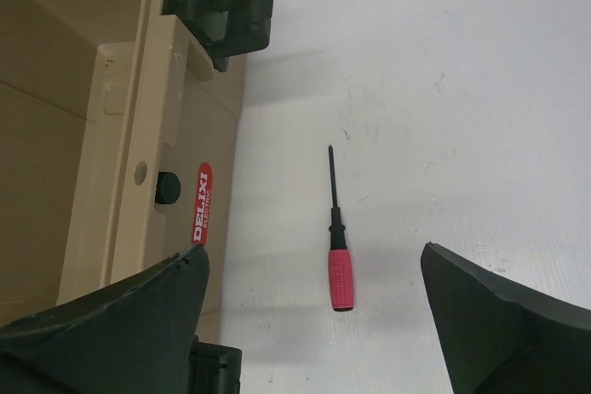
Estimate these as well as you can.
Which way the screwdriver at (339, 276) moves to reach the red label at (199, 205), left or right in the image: left.
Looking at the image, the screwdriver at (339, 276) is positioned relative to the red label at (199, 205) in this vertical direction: down.
